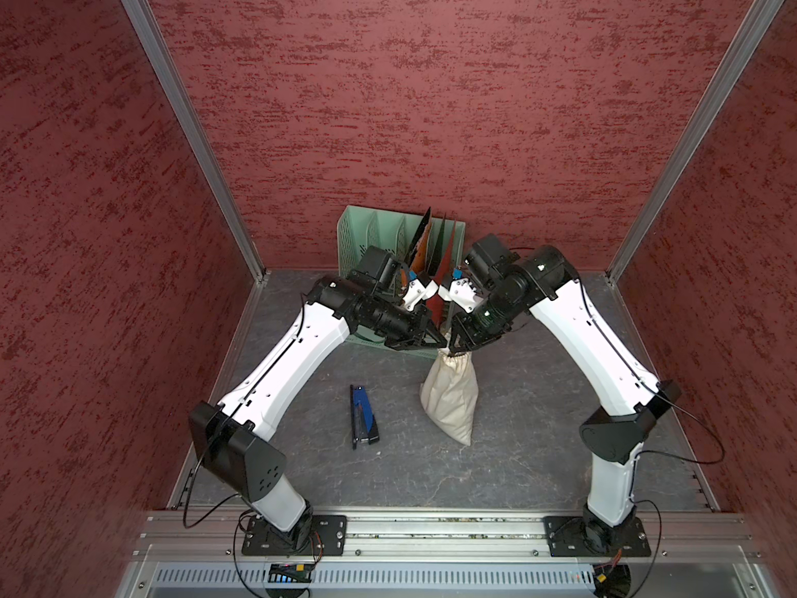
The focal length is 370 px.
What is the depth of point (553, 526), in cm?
76.1
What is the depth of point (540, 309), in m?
0.50
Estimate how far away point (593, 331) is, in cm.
48.0
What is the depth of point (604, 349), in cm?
47.6
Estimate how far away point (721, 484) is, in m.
0.84
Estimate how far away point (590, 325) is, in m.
0.48
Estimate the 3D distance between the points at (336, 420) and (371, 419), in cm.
9.3
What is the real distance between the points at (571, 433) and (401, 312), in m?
0.56
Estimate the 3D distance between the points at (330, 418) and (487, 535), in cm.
43.5
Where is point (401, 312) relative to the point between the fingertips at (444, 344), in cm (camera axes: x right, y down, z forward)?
-7.8, -6.2, -6.9
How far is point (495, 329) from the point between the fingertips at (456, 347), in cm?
12.2
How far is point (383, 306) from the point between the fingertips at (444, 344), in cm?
15.8
